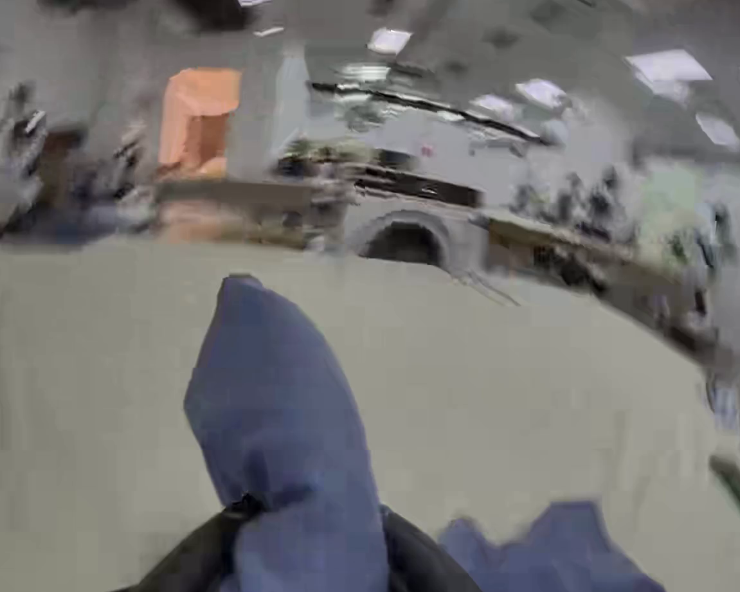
<question>Camera distance of the spot at (x=271, y=242)?</question>
<answer>Approximately 1.76 meters.</answer>
<question>For the log: distance between the spot at (x=139, y=62) and the spot at (x=575, y=134)?</question>
<answer>Around 7.53 meters.</answer>
<question>What's the distance from my viewpoint to the spot at (x=575, y=134)?</question>
<answer>Roughly 5.77 meters from the viewpoint.</answer>
